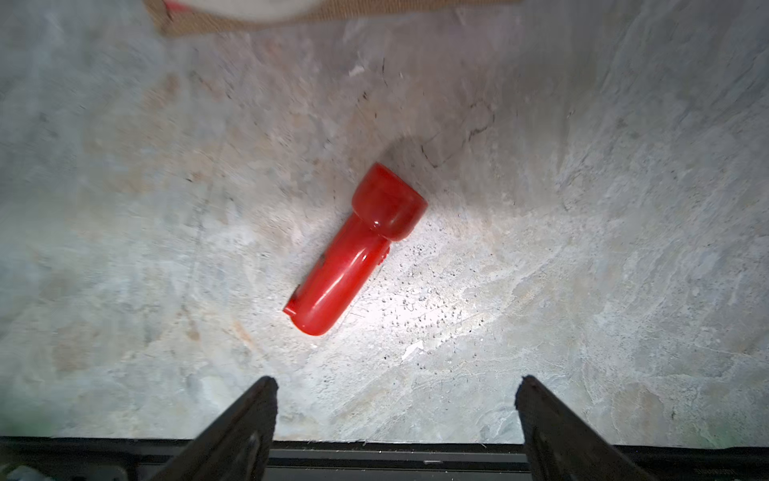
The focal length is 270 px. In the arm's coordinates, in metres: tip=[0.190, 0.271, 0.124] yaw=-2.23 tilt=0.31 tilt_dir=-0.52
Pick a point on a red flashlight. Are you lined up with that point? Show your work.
Red flashlight: pixel (388, 206)
Going straight down, the gripper lands at: (398, 281)
Offset right in the image ≈ -0.006 m
Offset up in the image ≈ 0.058 m
Image right, in the arm's axes = (cos(yaw), sin(yaw)) = (cos(-2.23), sin(-2.23)) = (-0.612, -0.790)
Image up, in the arm's axes = (-sin(yaw), cos(yaw)) = (0.790, -0.612)
Move = offset right × image right + offset up × image up = -0.006 × (-0.612, -0.790) + 0.058 × (0.790, -0.612) = (0.049, -0.031) m
Goal = tip + move = (0.190, 0.271) + (0.049, -0.031) = (0.239, 0.240) m
Length of the move = √(0.049² + (-0.031)²) = 0.058 m
Lined up (within 0.02 m)? 0.058 ≥ 0.02, so no
